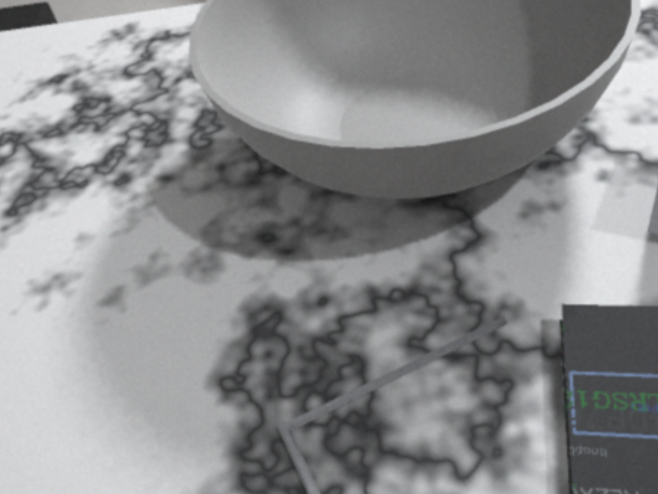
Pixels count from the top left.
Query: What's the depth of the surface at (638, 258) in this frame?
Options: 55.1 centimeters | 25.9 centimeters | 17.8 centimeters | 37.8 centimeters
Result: 25.9 centimeters
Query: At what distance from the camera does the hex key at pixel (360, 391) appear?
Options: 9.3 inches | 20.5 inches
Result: 9.3 inches
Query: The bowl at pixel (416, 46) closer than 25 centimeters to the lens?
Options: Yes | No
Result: No
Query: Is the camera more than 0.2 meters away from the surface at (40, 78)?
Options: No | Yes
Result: Yes
